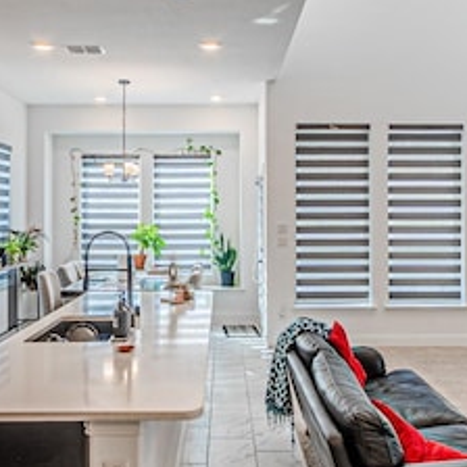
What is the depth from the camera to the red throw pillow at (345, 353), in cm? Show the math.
Opposite edges: (330, 326), (367, 378)
True size across the view ≈ 36.9 cm
Size in pixels = sqrt((367 - 330)^2 + (378 - 326)^2) = 64 px
Focal length ≈ 620 px
Depth = focal length * true size / size in pixels = 620 * 36.9 / 64 = 357.5 cm
